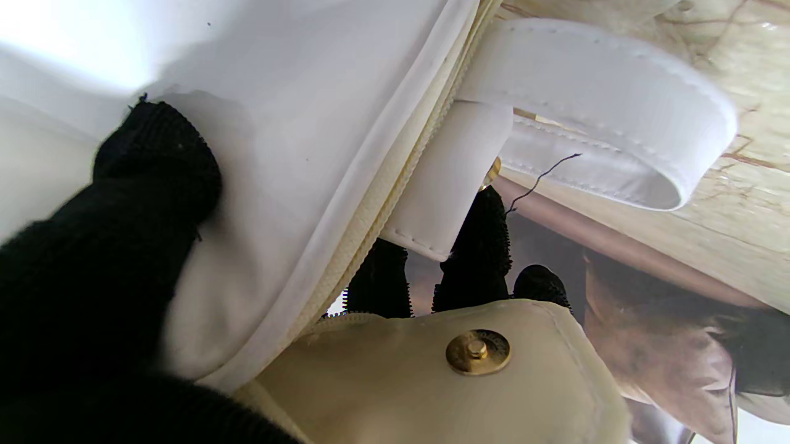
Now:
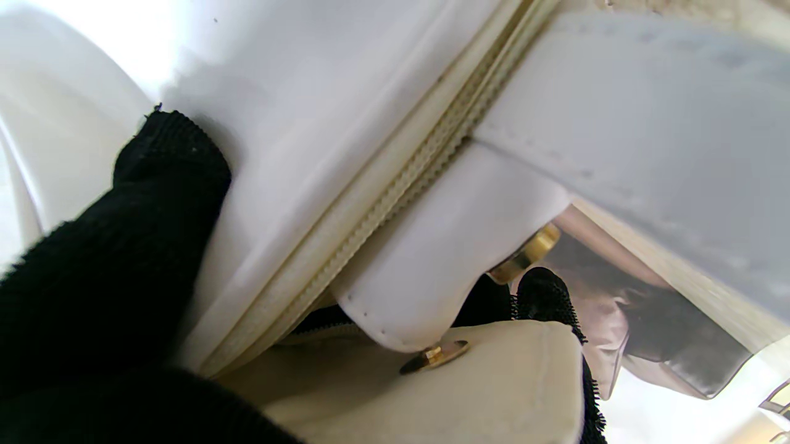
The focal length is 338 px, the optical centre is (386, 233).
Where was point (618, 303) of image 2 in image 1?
[711, 334]
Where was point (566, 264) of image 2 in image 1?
[637, 298]
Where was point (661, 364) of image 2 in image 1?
[786, 398]
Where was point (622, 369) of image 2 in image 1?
[740, 411]
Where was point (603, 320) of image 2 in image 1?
[699, 356]
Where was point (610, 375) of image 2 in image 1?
[728, 419]
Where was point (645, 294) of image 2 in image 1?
[740, 319]
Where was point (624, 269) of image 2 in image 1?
[706, 294]
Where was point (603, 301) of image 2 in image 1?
[692, 334]
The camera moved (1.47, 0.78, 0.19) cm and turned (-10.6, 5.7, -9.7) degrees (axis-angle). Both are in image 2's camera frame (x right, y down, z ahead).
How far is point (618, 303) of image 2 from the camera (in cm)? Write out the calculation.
Same point in image 1: (711, 334)
Lens distortion: small
Without the rotation = (711, 334) rotated by (10.6, -5.7, 9.7) degrees = (626, 307)
Parallax in x = 626 - 618 = 8 px, too small to triangulate
Depth by eye ~ 44.6 cm
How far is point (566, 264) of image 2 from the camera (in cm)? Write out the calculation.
Same point in image 1: (637, 298)
Lens distortion: small
Without the rotation = (637, 298) rotated by (10.6, -5.7, 9.7) degrees = (575, 268)
Parallax in x = 575 - 566 = 9 px, too small to triangulate
Depth by eye ~ 44.4 cm
